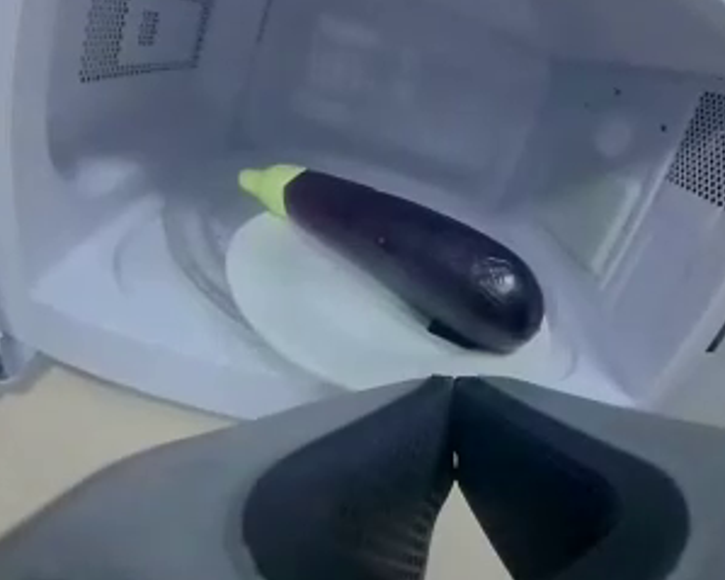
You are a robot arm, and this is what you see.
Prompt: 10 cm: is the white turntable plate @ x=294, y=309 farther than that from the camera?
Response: Yes

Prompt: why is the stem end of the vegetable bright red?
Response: it's not red, it's light green

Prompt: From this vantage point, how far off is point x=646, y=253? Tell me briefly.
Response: Looks like 17 cm.

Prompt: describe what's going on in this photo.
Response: a dark purple eggplant with a light green stem end is lying on a white plate inside a microwave. the two dark-tipped fingers of a gripper are in the foreground, pointing toward it.

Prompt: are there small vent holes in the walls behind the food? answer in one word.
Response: yes

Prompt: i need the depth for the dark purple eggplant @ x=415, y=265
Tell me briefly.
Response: 14 cm, roughly.

